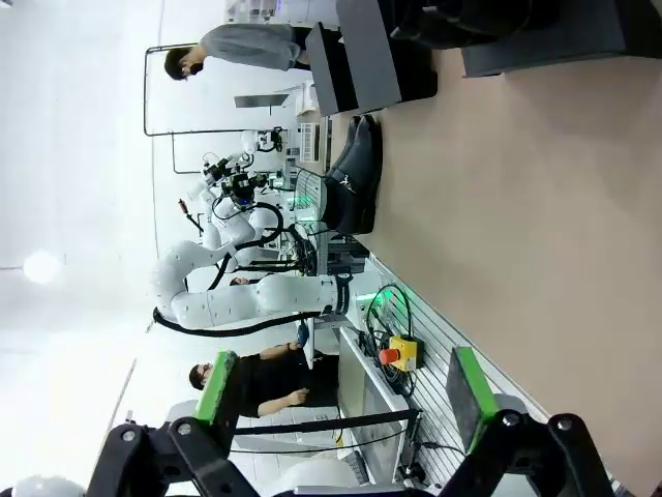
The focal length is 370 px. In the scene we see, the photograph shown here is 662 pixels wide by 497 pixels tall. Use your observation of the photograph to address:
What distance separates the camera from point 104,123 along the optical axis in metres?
3.849

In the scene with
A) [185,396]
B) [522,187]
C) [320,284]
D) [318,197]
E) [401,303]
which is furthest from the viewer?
[185,396]

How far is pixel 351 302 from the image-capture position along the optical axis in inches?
44.46

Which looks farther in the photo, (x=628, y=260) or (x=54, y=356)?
(x=54, y=356)

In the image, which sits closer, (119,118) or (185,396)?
(185,396)

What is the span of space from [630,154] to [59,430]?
11.657 feet

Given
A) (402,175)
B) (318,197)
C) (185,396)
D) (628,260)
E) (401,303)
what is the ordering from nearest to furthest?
(628,260) < (402,175) < (401,303) < (318,197) < (185,396)

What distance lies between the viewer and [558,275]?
32.7cm

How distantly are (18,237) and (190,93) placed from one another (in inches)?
119.97

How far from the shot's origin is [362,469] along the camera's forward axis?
3.885 ft

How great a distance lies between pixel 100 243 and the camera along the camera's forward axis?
13.532 feet

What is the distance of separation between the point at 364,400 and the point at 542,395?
898 millimetres

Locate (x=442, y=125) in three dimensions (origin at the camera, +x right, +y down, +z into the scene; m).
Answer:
(0.168, -0.198, 0.534)

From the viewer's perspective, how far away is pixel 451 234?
528mm

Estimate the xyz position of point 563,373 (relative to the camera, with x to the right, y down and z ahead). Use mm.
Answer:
(230, 117, 311)

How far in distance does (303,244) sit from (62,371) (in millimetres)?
2899

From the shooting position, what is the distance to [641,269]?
0.227 meters

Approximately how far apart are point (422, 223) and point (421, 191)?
0.055 metres

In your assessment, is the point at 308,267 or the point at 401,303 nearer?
the point at 401,303

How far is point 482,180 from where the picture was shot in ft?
1.464

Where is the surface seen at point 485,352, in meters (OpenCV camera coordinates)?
(0.197, 0.125, 0.443)

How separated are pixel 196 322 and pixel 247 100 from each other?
182.4 centimetres

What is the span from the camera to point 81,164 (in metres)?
3.851
